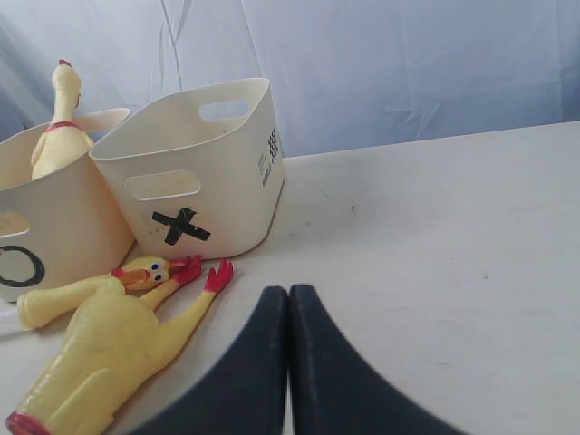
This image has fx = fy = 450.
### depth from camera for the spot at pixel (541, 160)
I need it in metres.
around 0.532 m

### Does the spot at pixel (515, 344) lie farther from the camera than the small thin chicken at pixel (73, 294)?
no

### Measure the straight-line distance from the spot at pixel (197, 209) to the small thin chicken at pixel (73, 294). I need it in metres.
around 0.147 m

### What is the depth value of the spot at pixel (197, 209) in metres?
around 0.462 m

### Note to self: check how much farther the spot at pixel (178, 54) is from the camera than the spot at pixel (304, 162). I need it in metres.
around 0.120 m

